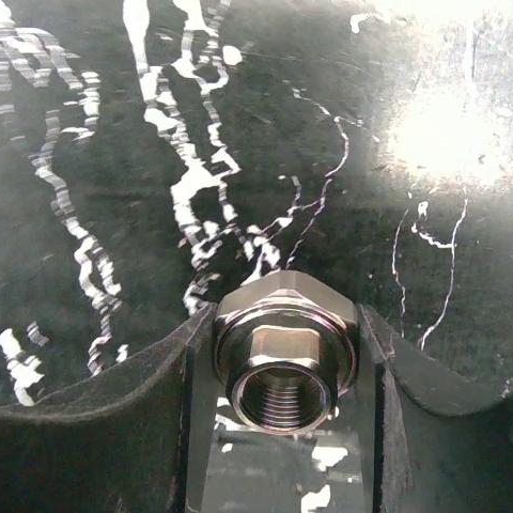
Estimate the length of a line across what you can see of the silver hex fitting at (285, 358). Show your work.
Actual size ≈ 4.4 cm
Endpoints: (285, 270), (285, 433)
Size in pixels = 433 − 270 = 163 px
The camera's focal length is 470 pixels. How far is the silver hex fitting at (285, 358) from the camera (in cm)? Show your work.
Depth = focal length × actual size ÷ size in pixels = 470 × 4.4 ÷ 163 = 12.7 cm
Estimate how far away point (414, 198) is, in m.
0.15
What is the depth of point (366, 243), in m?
0.15
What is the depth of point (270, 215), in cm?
15.0
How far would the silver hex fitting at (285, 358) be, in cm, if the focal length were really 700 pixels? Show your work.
Depth = focal length × actual size ÷ size in pixels = 700 × 4.4 ÷ 163 = 18.9 cm
